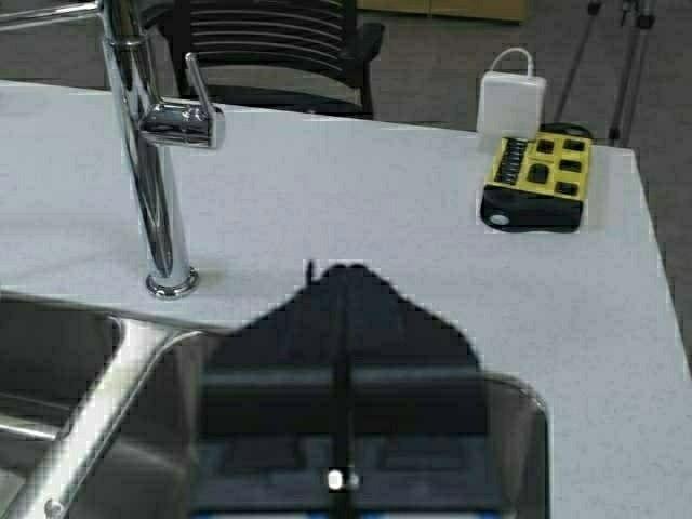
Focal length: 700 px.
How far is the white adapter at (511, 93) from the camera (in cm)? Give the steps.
Real size ≈ 8.7 cm
Edge pixels: (479, 91), (543, 96)
Size in pixels = √((543 − 479)² + (96 − 91)²) = 64 px
Depth = focal length × real size ÷ size in pixels = 700 × 8.7 ÷ 64 = 95.2 cm
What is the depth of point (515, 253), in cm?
77.7
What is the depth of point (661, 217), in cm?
242.6
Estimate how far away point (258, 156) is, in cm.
94.5
